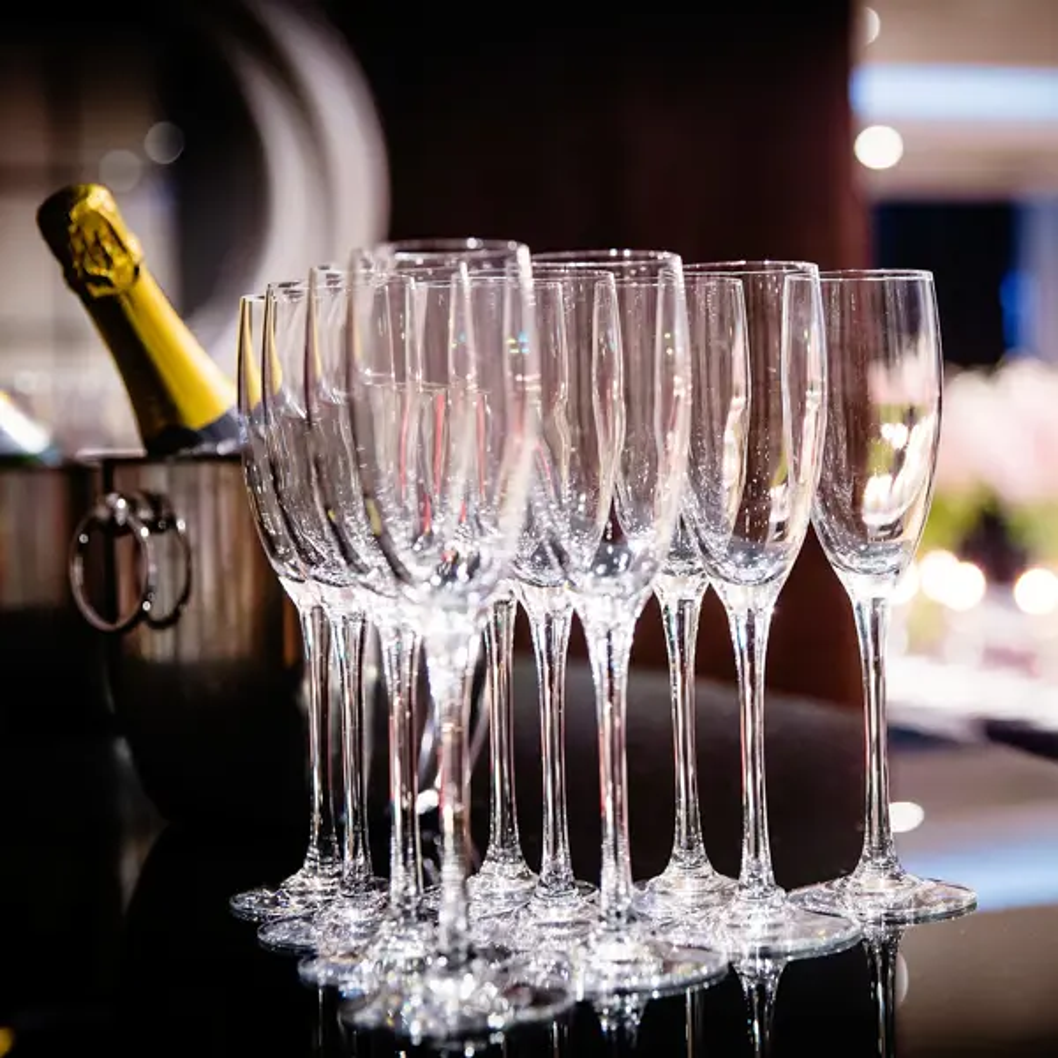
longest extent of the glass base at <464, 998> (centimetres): 7
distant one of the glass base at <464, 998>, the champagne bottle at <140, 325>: champagne bottle
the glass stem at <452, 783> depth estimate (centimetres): 83
